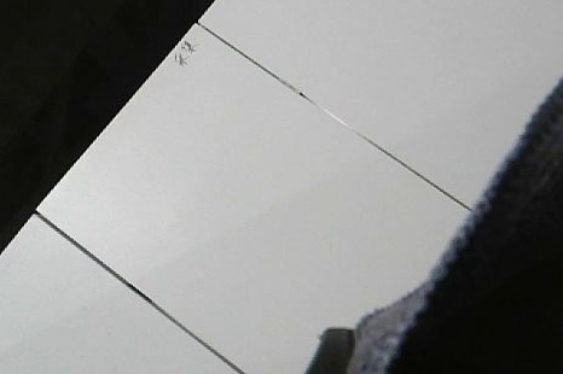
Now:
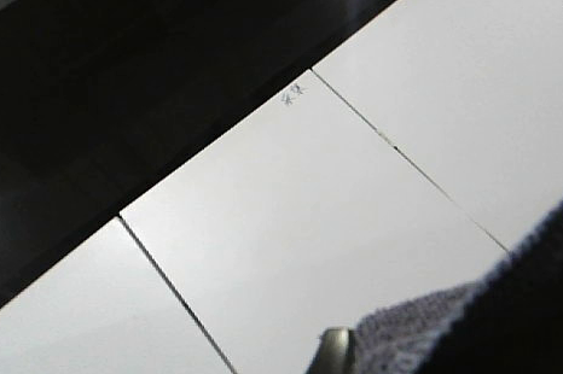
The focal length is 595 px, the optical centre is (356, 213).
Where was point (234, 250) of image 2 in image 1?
[167, 224]
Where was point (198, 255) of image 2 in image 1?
[131, 236]
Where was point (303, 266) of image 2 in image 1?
[239, 227]
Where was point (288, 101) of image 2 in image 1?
[181, 62]
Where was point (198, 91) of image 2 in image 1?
[55, 22]
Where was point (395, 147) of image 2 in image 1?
[301, 94]
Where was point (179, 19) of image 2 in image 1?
out of view
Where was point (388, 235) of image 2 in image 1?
[312, 183]
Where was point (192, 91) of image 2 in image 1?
[48, 23]
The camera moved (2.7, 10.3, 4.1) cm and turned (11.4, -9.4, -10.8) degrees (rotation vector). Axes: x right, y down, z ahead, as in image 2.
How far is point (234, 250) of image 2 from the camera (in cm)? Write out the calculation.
In image 1: (167, 224)
Lens distortion: small
Without the rotation = (167, 224) rotated by (-11.4, 9.4, 10.8) degrees = (258, 315)
Parallax in y = 315 - 250 = 65 px
Pixels from centre = 315 - 213 = 102 px
Depth = (focal length × move down - pixels from centre × move ahead) / parallax = (595 × 10.3 - 102 × 4.1) / 65 = (6128.5 - 418.2) / 65 = 5710.3 / 65 = 87.9 cm
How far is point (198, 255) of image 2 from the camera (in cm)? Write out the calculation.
In image 1: (131, 236)
Lens distortion: small
Without the rotation = (131, 236) rotated by (-11.4, 9.4, 10.8) degrees = (222, 320)
Parallax in y = 320 - 255 = 65 px
Pixels from centre = 320 - 213 = 107 px
Depth = (focal length × move down - pixels from centre × move ahead) / parallax = (595 × 10.3 - 107 × 4.1) / 65 = (6128.5 - 438.7) / 65 = 5689.8 / 65 = 87.5 cm
